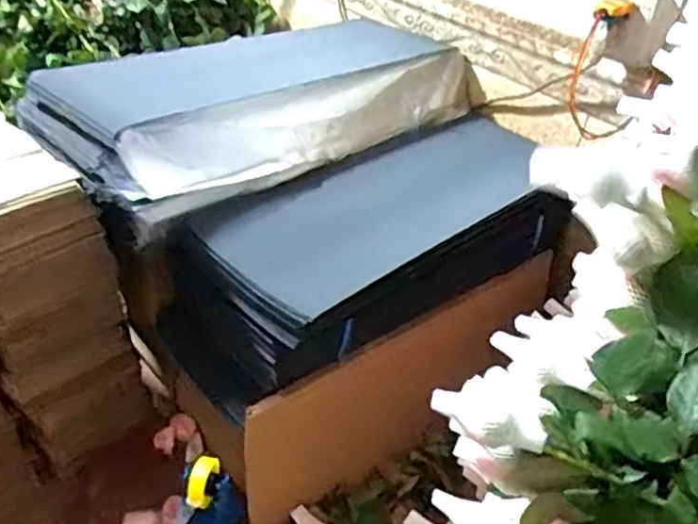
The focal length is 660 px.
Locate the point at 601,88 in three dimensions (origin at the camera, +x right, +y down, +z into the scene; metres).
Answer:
(0.350, -0.241, 0.913)

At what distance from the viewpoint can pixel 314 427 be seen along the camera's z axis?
2.509 feet

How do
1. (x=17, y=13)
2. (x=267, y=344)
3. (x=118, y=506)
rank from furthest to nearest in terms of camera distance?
(x=17, y=13) > (x=118, y=506) > (x=267, y=344)

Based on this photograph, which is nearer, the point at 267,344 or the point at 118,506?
the point at 267,344

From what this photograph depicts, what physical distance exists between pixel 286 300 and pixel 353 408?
8.13 inches

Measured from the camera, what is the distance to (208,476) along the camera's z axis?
728 millimetres

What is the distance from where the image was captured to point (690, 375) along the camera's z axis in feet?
1.444

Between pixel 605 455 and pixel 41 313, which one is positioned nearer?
pixel 605 455

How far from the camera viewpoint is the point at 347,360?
761mm

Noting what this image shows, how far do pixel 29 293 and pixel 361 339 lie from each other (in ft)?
1.196

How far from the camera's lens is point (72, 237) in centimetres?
73.7

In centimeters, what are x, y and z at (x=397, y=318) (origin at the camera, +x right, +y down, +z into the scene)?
(5.9, 6.7, 80.1)

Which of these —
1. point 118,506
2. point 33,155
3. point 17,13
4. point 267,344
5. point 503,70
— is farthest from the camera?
point 17,13

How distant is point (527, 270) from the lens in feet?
3.134

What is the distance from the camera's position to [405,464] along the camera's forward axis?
881mm

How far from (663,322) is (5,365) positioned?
0.684 meters

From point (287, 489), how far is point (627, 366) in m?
0.468

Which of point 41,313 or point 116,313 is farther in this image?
point 116,313

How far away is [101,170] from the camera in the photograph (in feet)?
2.368

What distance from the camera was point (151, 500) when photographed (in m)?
0.882

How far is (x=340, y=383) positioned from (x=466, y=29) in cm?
60.7

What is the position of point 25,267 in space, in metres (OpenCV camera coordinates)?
(-0.340, 0.005, 0.705)

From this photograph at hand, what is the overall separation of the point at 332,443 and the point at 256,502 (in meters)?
0.110
